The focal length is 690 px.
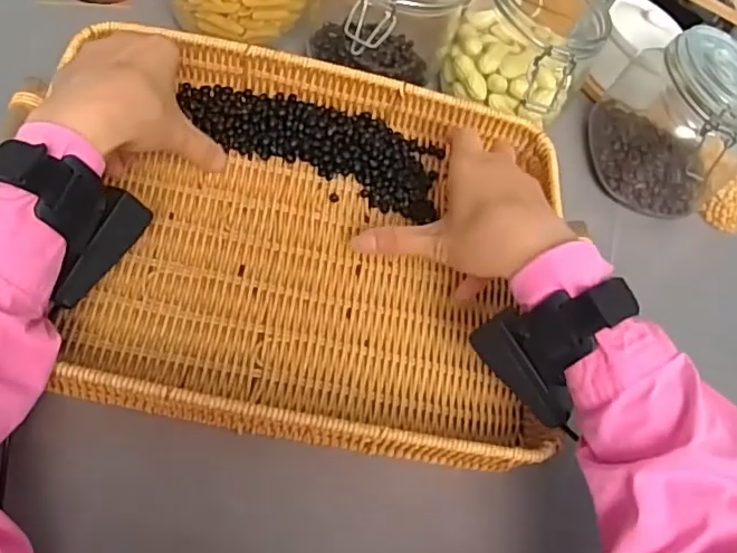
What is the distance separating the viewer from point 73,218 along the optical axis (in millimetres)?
302

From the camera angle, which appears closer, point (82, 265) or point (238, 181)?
point (82, 265)

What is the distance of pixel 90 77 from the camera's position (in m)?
0.319

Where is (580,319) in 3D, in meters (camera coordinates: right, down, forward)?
(0.101, 0.020, 0.314)

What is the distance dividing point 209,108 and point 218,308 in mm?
147

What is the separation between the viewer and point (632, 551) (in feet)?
0.924

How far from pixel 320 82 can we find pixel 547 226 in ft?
0.673

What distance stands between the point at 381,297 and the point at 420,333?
34 millimetres

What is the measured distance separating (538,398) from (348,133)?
227 mm

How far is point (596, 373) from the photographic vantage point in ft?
1.027

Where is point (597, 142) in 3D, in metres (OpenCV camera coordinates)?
(0.203, -0.115, 0.569)

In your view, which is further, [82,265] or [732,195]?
[732,195]

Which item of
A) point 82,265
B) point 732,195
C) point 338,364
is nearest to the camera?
point 82,265

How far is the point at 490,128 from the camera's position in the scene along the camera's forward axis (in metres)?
0.487

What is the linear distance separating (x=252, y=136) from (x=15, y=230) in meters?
0.214

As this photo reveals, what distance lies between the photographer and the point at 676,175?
0.574 metres

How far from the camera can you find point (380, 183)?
474mm

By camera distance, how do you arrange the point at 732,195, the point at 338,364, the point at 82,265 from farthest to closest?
the point at 732,195 → the point at 338,364 → the point at 82,265

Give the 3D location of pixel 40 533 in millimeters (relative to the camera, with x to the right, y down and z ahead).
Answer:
(-172, 139, 317)

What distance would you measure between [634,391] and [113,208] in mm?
274

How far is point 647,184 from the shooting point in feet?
1.819

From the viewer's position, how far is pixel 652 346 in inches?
12.24
